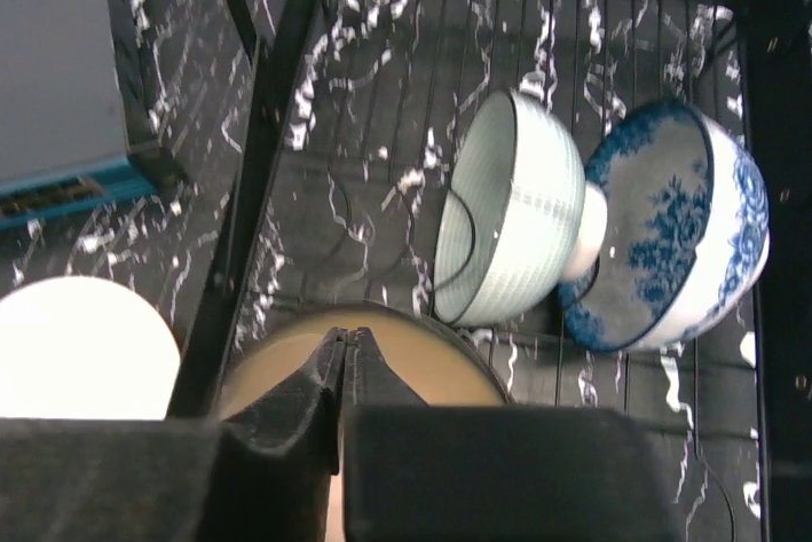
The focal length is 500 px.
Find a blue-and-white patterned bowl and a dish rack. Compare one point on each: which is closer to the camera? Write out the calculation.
Blue-and-white patterned bowl: pixel (676, 174), depth ≈ 24.2 cm
Dish rack: pixel (379, 71), depth ≈ 34.1 cm
Depths: 24.2 < 34.1
Closer: blue-and-white patterned bowl
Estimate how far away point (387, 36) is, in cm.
34.9
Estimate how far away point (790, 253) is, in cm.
24.5
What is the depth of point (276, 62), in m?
0.27
